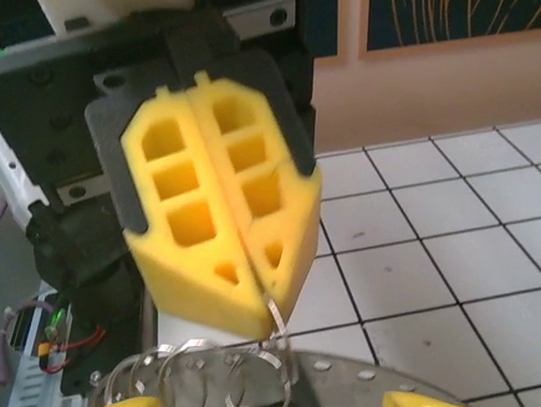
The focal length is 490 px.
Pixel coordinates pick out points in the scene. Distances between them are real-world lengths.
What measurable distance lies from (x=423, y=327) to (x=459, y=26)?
471 millimetres

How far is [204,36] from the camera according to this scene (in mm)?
136

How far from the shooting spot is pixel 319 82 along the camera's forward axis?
73.8 centimetres

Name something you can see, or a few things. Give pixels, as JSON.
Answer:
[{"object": "keyring", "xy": [274, 315]}, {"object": "large perforated metal band", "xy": [342, 387]}]

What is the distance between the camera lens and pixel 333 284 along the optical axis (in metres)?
0.515

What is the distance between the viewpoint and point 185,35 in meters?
0.136

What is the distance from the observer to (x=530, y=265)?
0.516 m

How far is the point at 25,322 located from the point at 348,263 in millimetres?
350

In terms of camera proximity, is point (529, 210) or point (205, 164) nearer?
point (205, 164)

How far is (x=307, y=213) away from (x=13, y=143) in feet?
0.294

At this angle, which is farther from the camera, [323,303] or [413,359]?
[323,303]

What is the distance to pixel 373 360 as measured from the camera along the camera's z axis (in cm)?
43.7

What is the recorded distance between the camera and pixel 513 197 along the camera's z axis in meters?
0.610

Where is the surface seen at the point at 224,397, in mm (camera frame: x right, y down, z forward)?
(-11, 47, 116)

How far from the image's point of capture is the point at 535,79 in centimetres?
79.2

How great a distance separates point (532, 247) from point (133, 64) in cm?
52.1

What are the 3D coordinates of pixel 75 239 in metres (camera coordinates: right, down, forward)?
(-0.160, 0.030, 0.396)
